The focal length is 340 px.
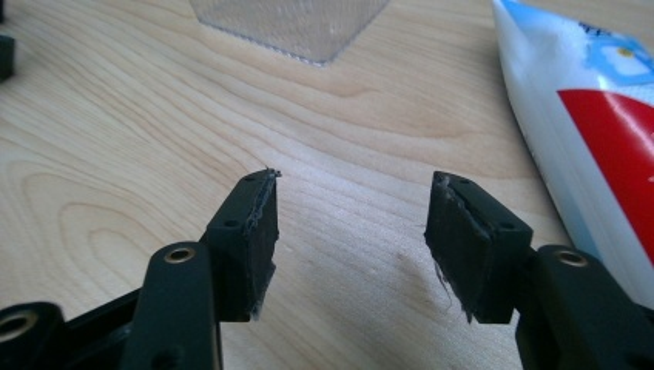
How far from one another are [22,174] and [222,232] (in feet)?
0.478

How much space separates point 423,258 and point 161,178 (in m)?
0.114

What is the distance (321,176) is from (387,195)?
2.9cm

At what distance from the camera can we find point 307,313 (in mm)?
112

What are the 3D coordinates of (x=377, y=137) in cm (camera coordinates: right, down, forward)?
(2.3, -2.1, 15.1)

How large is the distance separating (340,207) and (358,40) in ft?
0.353

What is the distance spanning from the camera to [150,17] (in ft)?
0.717

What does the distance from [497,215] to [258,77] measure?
143mm

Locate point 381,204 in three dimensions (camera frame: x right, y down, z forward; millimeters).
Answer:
(22, 8, 133)

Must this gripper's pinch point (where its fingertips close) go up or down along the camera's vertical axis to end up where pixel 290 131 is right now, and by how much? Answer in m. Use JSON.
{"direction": "up", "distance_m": 0.031}

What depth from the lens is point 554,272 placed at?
0.204 feet

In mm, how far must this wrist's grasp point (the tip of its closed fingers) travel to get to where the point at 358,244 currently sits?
20

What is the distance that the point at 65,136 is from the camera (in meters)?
0.165

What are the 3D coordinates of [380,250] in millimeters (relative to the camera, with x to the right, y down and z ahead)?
(20, 24, 123)

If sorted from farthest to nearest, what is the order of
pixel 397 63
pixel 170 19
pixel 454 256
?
pixel 170 19 > pixel 397 63 > pixel 454 256

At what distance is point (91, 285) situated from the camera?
0.122 metres

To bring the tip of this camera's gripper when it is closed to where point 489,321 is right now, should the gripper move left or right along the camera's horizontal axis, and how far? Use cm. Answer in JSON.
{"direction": "right", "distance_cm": 2.8}

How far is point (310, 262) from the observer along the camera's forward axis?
122mm

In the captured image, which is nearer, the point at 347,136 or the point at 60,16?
the point at 347,136

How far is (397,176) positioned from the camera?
0.457 ft

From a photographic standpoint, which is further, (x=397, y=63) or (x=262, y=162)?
(x=397, y=63)

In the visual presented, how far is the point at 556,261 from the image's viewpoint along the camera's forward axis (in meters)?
0.065

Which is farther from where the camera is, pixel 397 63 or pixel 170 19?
pixel 170 19

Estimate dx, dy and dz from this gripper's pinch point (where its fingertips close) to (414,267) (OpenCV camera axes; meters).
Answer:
(0.022, 0.023, 0.006)

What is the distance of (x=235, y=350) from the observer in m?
0.108

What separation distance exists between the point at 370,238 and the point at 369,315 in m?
0.028

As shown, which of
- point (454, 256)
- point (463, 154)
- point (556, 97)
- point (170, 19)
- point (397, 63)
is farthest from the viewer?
point (170, 19)
